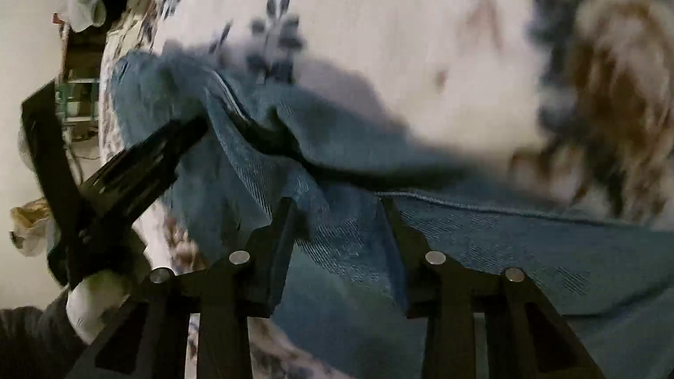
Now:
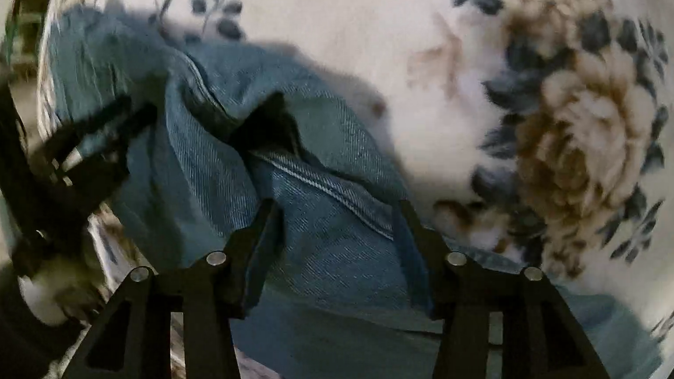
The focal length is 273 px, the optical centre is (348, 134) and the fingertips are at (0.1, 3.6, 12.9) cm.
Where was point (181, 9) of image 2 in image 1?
[241, 34]
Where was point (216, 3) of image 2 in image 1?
[274, 22]
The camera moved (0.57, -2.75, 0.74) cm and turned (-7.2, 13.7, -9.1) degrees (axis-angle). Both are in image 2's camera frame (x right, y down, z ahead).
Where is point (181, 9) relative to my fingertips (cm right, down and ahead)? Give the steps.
In image 1: (241, 34)
Lens distortion: too large to triangulate
Estimated depth ≈ 14.8 cm
Right of the camera ≈ -11.5 cm
Down from the camera ≈ -8.6 cm
From the fingertips = (right, down, depth) − fingertips = (-11.5, -8.6, 14.8) − (0.1, 3.6, 12.9) = (-11.6, -12.2, 1.9) cm
Would closing now pinch that exact spot? no
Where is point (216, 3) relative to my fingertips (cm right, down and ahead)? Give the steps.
In image 1: (274, 22)
Lens distortion: too large to triangulate
Estimated depth ≈ 13.8 cm
Right of the camera ≈ -8.0 cm
Down from the camera ≈ -8.0 cm
From the fingertips = (right, down, depth) − fingertips = (-8.0, -8.0, 13.8) − (0.1, 3.6, 12.9) = (-8.1, -11.6, 0.9) cm
Would closing now pinch that exact spot? no
